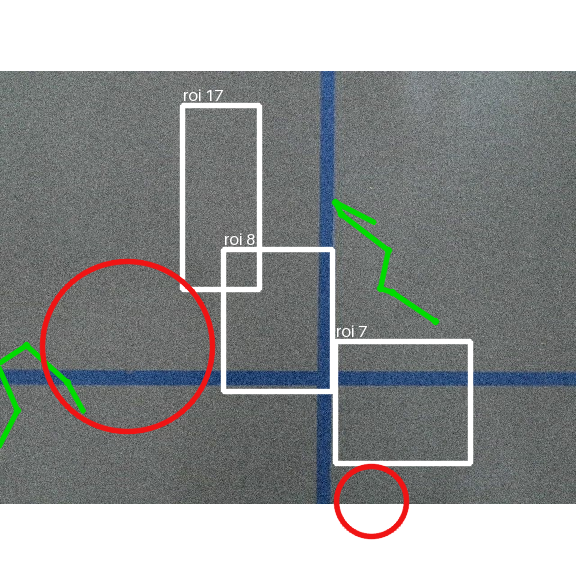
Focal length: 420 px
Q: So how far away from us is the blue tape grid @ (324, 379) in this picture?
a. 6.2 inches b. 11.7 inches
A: b
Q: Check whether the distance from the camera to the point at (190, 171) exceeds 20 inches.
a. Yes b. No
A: b
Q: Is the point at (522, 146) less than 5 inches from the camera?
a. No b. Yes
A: a
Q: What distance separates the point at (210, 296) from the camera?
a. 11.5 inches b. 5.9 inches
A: a
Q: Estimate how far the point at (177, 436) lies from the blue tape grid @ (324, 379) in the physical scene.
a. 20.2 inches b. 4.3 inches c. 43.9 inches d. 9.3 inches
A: b
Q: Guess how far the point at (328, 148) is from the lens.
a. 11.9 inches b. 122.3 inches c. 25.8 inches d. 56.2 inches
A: a
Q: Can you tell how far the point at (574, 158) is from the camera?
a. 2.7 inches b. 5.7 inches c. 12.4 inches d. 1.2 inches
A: c
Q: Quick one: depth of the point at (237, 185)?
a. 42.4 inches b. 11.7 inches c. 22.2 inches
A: b
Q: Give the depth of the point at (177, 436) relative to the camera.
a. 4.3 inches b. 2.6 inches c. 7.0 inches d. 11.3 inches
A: d
